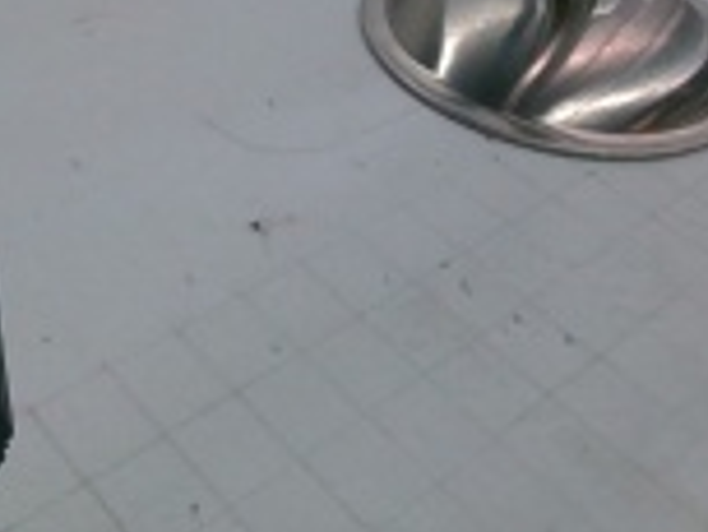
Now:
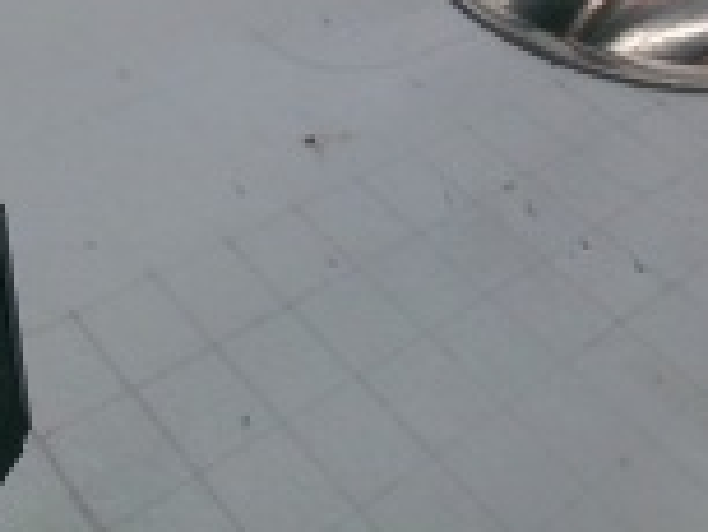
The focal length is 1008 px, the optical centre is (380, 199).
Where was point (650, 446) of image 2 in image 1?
[575, 516]
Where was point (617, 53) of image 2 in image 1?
[550, 125]
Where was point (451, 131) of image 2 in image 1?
[390, 210]
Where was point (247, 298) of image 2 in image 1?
[196, 386]
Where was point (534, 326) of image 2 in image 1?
[468, 402]
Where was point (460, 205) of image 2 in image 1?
[399, 285]
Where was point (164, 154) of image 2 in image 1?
[116, 245]
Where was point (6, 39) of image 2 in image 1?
out of view
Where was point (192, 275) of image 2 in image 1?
[143, 365]
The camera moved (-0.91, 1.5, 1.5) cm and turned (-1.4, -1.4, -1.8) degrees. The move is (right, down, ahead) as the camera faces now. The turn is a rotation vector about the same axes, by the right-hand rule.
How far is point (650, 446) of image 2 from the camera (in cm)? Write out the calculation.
Match in image 1: (575, 516)
Lens distortion: small
Corrected for the turn = (575, 516) rotated by (1.4, 1.4, 1.8) degrees = (589, 497)
Shift in x = 589 - 650 = -61 px
Pixels from centre = 589 - 380 = 209 px
Depth = (focal length × move right - pixels from centre × move ahead) / shift = (1008 × (-0.91) - 209 × 1.5) / (-61) = (-917.28 - 313.5) / (-61) = -1230.78 / (-61) = 20.2 cm
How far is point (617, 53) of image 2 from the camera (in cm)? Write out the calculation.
Match in image 1: (550, 125)
Lens distortion: small
Corrected for the turn = (550, 125) rotated by (1.4, 1.4, 1.8) degrees = (578, 106)
Shift in y = 106 - 53 = 53 px
Pixels from centre = 106 - 199 = -93 px
Depth = (focal length × move down - pixels from centre × move ahead) / shift = (1008 × 1.5 - (-93) × 1.5) / 53 = (1512 - (-139.5)) / 53 = 1651.5 / 53 = 31.2 cm
